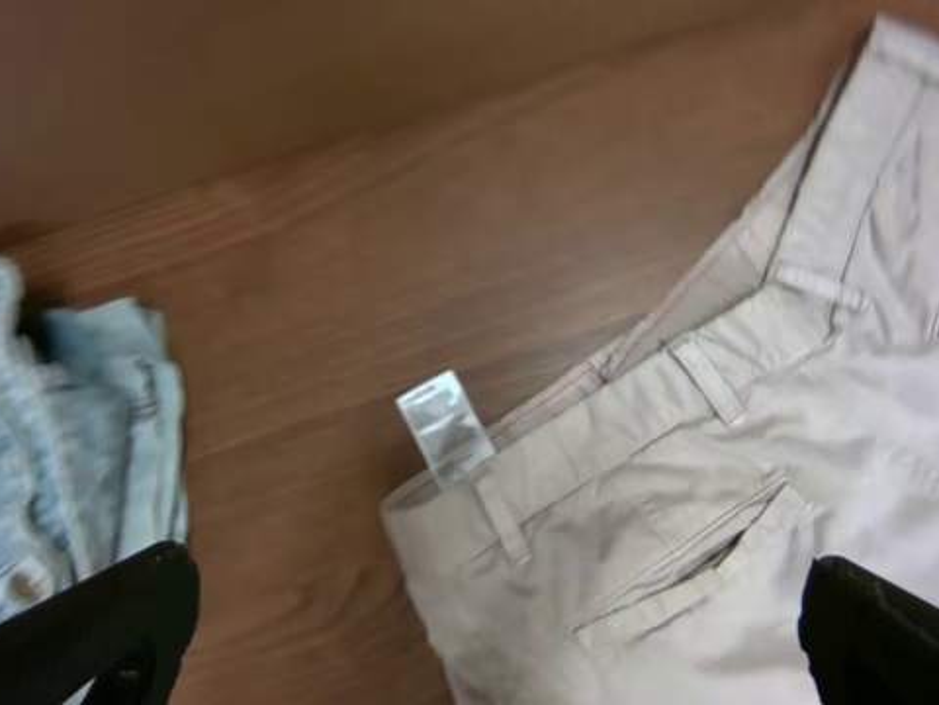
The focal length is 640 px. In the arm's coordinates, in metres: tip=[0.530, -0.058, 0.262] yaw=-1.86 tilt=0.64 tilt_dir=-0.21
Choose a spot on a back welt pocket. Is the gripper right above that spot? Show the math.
Back welt pocket: pixel (689, 574)
Going straight down, the gripper lands at: (529, 499)
Gap right in the image ≈ 0.087 m
Gap up in the image ≈ -0.039 m
Image right, in the arm's axes = (cos(yaw), sin(yaw)) = (cos(-1.86), sin(-1.86)) = (-0.285, -0.958)
Image up, in the arm's axes = (-sin(yaw), cos(yaw)) = (0.958, -0.285)
Move = gap right · image right + gap up · image up = 0.087 · (-0.285, -0.958) + (-0.039) · (0.958, -0.285) = (-0.062, -0.072) m
New position = tip + move = (0.530, -0.058) + (-0.062, -0.072) = (0.468, -0.130) m
Distance to move = √((-0.062)² + (-0.072)²) = 0.095 m
Lined up (within 0.02 m)? 0.095 ≥ 0.02, so no
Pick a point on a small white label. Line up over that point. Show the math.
Small white label: pixel (437, 412)
Going straight down, the gripper lands at: (529, 499)
Gap right in the image ≈ -0.053 m
Gap up in the image ≈ 0.049 m
Image right, in the arm's axes = (cos(yaw), sin(yaw)) = (cos(-1.86), sin(-1.86)) = (-0.285, -0.958)
Image up, in the arm's axes = (-sin(yaw), cos(yaw)) = (0.958, -0.285)
Move = gap right · image right + gap up · image up = -0.053 · (-0.285, -0.958) + 0.049 · (0.958, -0.285) = (0.062, 0.037) m
New position = tip + move = (0.530, -0.058) + (0.062, 0.037) = (0.592, -0.021) m
Distance to move = √(0.062² + 0.037²) = 0.072 m
Already lined up (within 0.02 m)? 0.072 ≥ 0.02, so no
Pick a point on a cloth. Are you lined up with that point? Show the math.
Cloth: pixel (855, 404)
Going straight down, the gripper lands at: (529, 499)
Gap right in the image ≈ 0.182 m
Gap up in the image ≈ 0.053 m
Image right, in the arm's axes = (cos(yaw), sin(yaw)) = (cos(-1.86), sin(-1.86)) = (-0.285, -0.958)
Image up, in the arm's axes = (-sin(yaw), cos(yaw)) = (0.958, -0.285)
Move = gap right · image right + gap up · image up = 0.182 · (-0.285, -0.958) + 0.053 · (0.958, -0.285) = (-0.001, -0.189) m
New position = tip + move = (0.530, -0.058) + (-0.001, -0.189) = (0.529, -0.247) m
Distance to move = √((-0.001)² + (-0.189)²) = 0.189 m
Lined up (within 0.02 m)? 0.189 ≥ 0.02, so no
